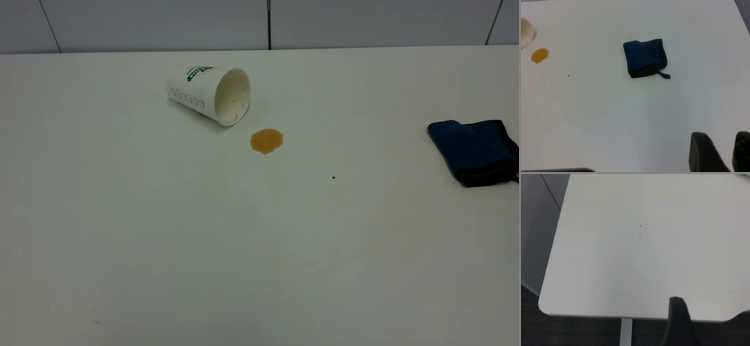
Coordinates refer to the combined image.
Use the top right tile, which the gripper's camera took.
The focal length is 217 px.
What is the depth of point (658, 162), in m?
0.453
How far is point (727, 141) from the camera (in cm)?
46.6
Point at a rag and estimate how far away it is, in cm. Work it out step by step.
Position in the image: (644, 57)
Opposite edges: (627, 64), (666, 56)
Apparent span = √((666 − 627)² + (64 − 56)²) = 40 px
True span ≈ 10.5 cm
Depth = focal length × true span / apparent span = 217 × 10.5 / 40 = 57.0 cm
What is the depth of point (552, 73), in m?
0.590
